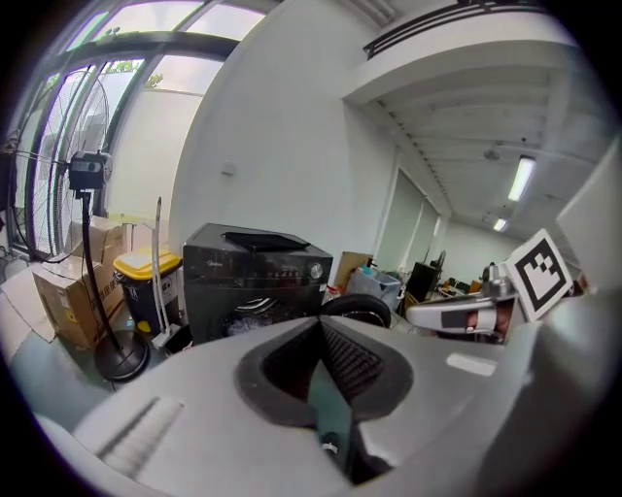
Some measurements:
| true distance the machine at 256,282 to the surface at 263,281 | 1.1 in |
